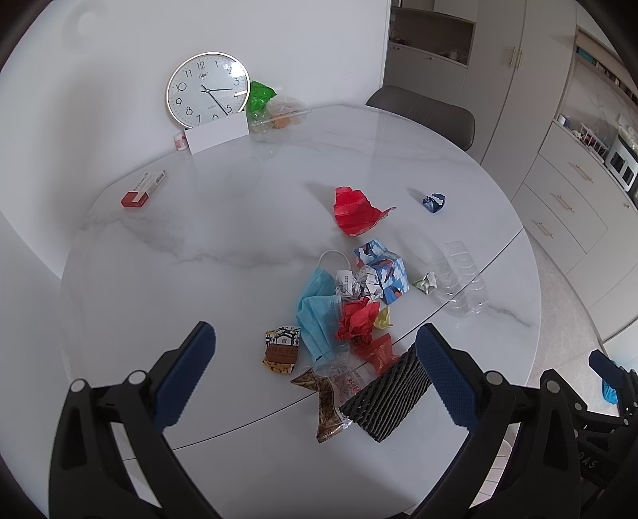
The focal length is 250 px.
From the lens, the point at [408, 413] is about 0.259 m away.
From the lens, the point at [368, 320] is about 0.299 m away.
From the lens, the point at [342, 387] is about 0.285 m away.
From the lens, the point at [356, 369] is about 0.298 m away.
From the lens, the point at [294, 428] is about 0.254 m away.
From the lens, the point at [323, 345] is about 0.299 m away.
